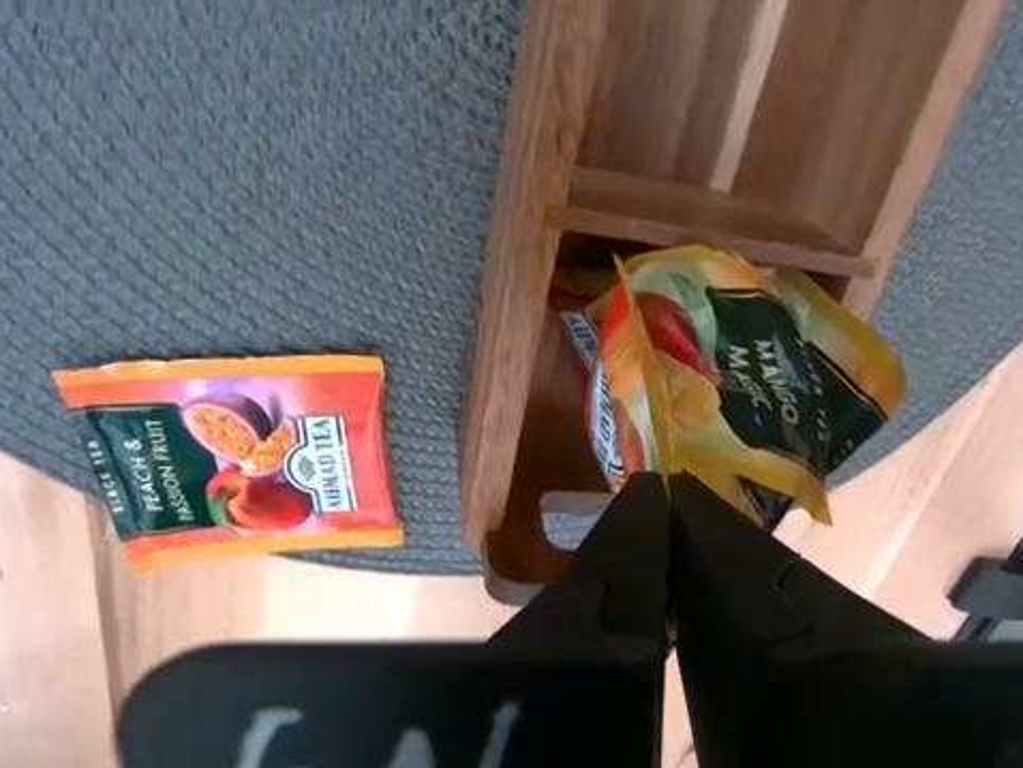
shallower of the yellow tea sachet located at column 771, row 394 and the orange sachet located at column 230, row 452 = the yellow tea sachet
the orange sachet located at column 230, row 452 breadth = 2.9 inches
range the wooden tray located at column 523, row 319 to the orange sachet located at column 230, row 452 = 4.1 inches
the wooden tray depth from viewpoint = 5.3 inches
